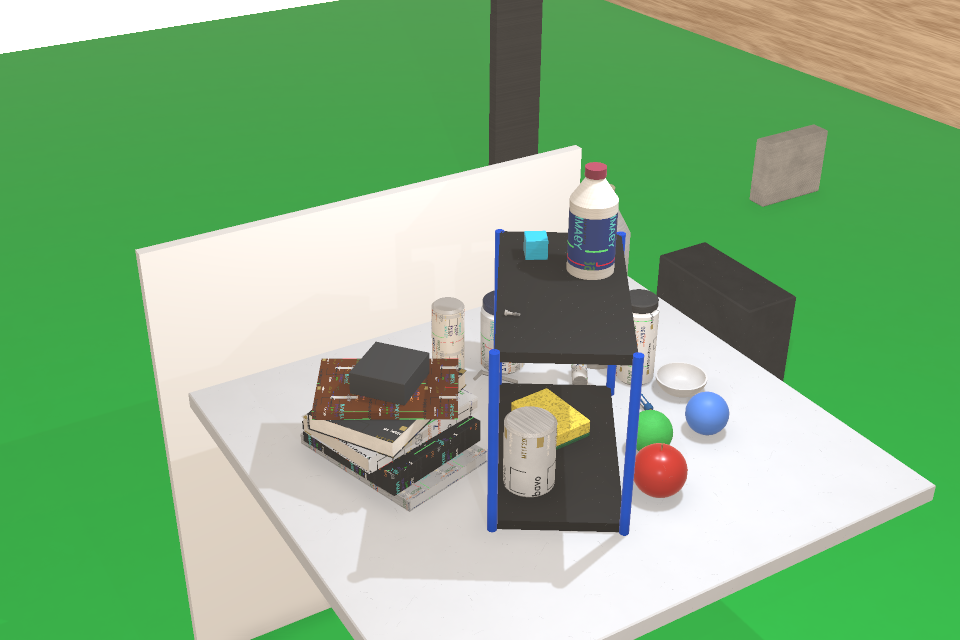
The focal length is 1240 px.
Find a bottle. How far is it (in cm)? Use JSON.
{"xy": [592, 226], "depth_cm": 168.8}
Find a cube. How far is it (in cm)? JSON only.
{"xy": [535, 245], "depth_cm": 176.8}
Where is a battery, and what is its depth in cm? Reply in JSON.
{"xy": [579, 374], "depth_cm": 200.3}
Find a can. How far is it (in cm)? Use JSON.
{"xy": [448, 329], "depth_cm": 197.3}
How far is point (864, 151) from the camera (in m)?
4.702
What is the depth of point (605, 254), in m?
1.715
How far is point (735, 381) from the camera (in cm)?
203.5
